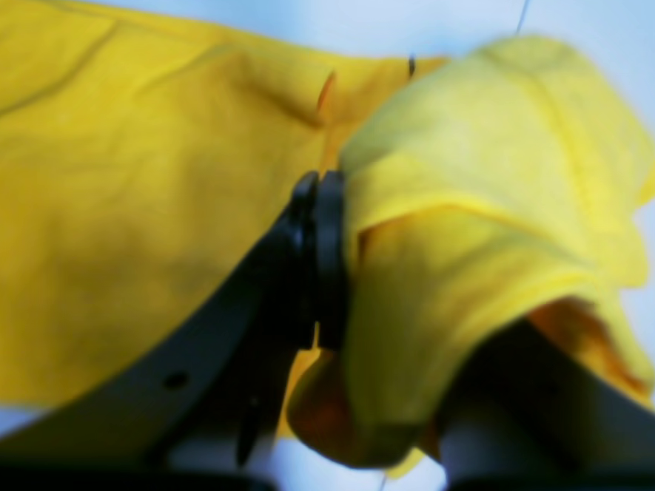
Operator: What's the camera depth reading for the shirt seen at (69, 217), in millimetres? A rough figure will do. Number only.
Robot: 225
Operator: Based on this photo, what's the distance between the spot at pixel (143, 251) and the shirt seen at (69, 217), in millimetres? A rough figure will do. Number only.
Robot: 42
Operator: Depth reading at the spot at pixel (143, 251), in millimetres? A rough figure will do. Number only.
Robot: 226
Operator: How far would I have to move to get from the spot at pixel (135, 32) to the spot at pixel (88, 242) in a straight line, in millimetres? A rough figure will do. Number only.
Robot: 117
Operator: Guess how far the spot at pixel (318, 41) is from the lens. Measure in millimetres. A rough figure will do. Number only.
Robot: 227
Operator: Could you estimate how far the spot at pixel (190, 258) is from the camera, in millimetres? A rough figure will do. Number only.
Robot: 226
Operator: Less than 100 millimetres from the camera: is that where the spot at pixel (135, 32) is? True or false?
Robot: False.
